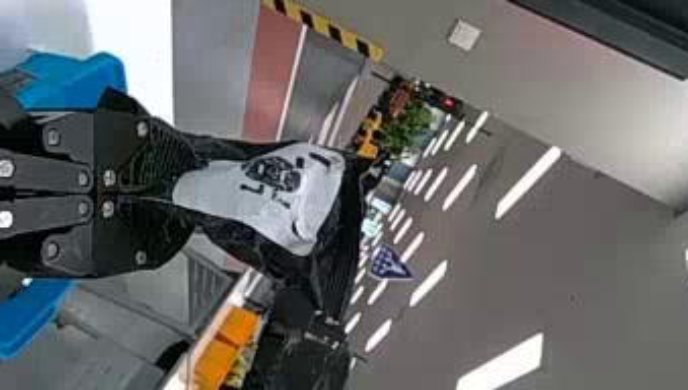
please estimate depth for the packet @ column 258, row 189
Use meters. Tell me briefly. 0.18 metres.
Can you see whether the spot at pixel column 183, row 59 or the spot at pixel column 622, row 17 is farther from the camera? Tell me briefly. The spot at pixel column 183, row 59, by depth.
How far is it from the packet @ column 258, row 189 over to the spot at pixel column 230, row 106, in meters? Tell me briefly. Around 2.92 metres, point to point.
Tell me the distance from the camera to the spot at pixel column 532, row 384. Use meters. Tell me briefly. Approximately 2.91 metres.
In this picture, how far from the camera is the spot at pixel column 674, row 295, in meters? Tell me briefly. Roughly 2.27 metres.
